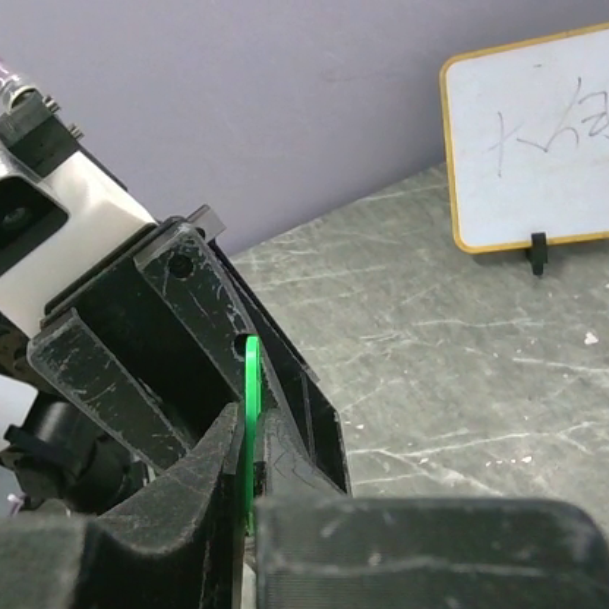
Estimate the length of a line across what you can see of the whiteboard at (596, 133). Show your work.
Physical size ~ 20.9 cm
Opposite edges: (584, 30), (608, 236)
Apparent size = sqrt((608 - 584)**2 + (236 - 30)**2) = 207 px
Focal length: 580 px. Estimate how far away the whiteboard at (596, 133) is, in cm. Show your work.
Depth = focal length * physical size / apparent size = 580 * 20.9 / 207 = 58.6 cm
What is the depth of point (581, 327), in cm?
52.6
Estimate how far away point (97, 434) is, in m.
0.508
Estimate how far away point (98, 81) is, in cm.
58.0
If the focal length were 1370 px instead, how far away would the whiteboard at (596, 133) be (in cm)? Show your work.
Depth = focal length * physical size / apparent size = 1370 * 20.9 / 207 = 138.3 cm
